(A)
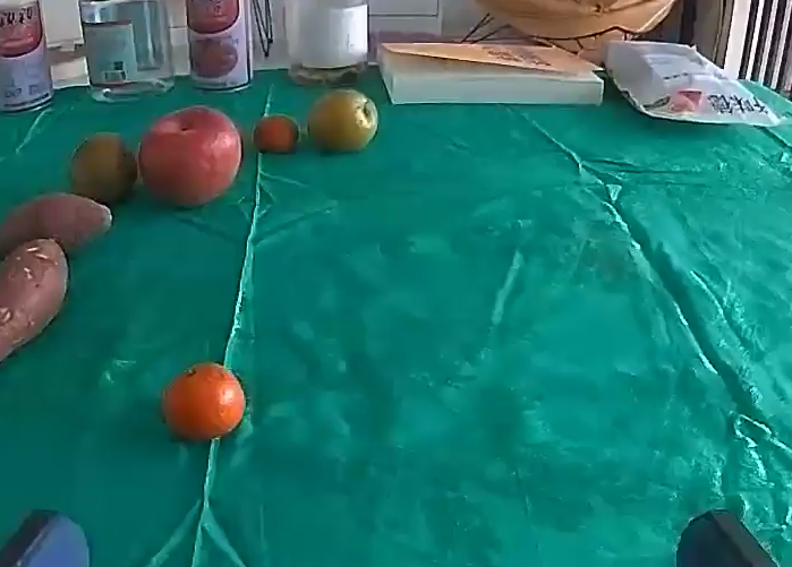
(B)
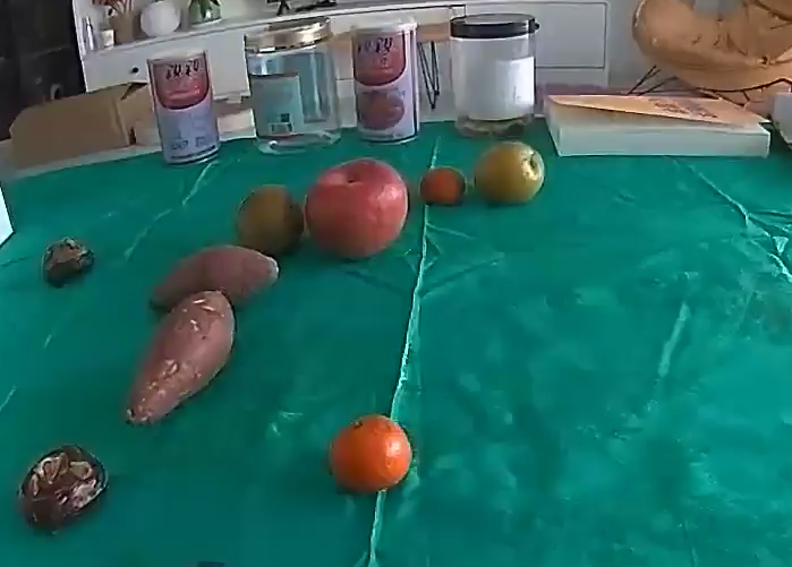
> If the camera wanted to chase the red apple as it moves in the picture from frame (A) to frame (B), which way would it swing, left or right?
right
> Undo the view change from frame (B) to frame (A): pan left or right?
left
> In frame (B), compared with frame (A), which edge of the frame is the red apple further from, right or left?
left
